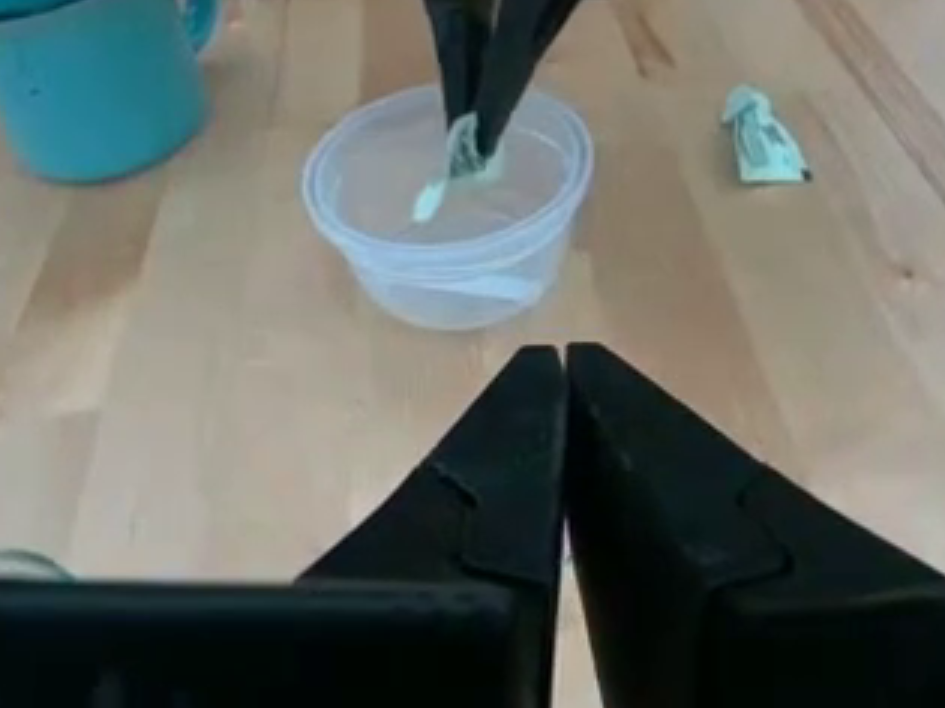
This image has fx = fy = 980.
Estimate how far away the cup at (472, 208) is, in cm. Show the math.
Physical span ≈ 9.7 cm
Edge pixels: (305, 199), (575, 215)
Span in the image = √((575 − 305)² + (215 − 199)²) = 270 px
Depth = focal length × physical span / span in the image = 980 × 9.7 / 270 = 35.2 cm
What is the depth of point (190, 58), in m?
0.486
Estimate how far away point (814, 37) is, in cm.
49.1
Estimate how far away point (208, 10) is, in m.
0.531
